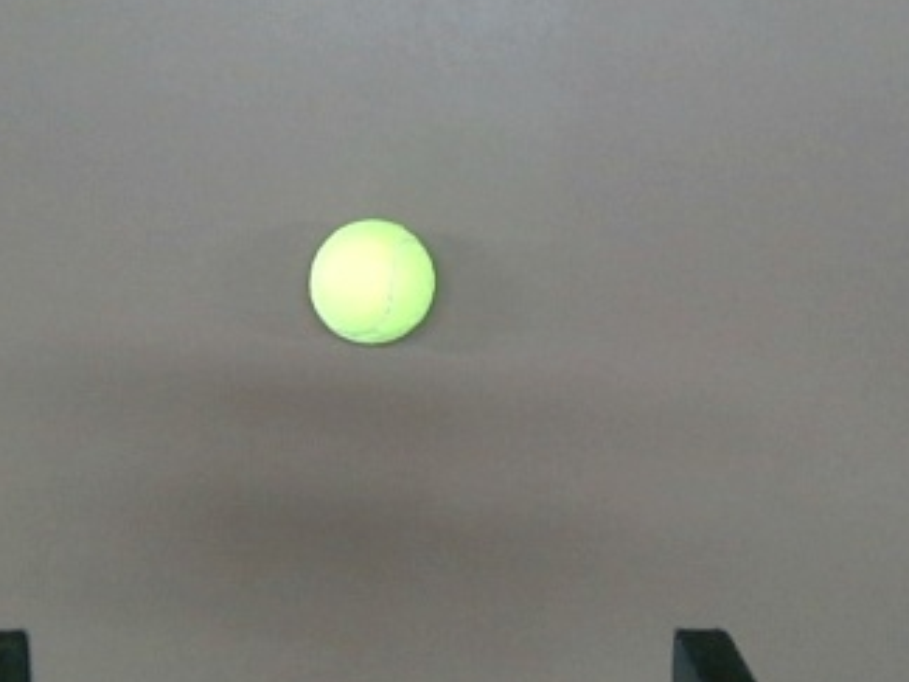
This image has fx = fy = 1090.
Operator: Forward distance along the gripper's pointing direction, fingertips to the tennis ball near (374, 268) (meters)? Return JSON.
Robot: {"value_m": 0.401}
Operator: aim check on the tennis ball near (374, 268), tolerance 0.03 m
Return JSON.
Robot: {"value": true}
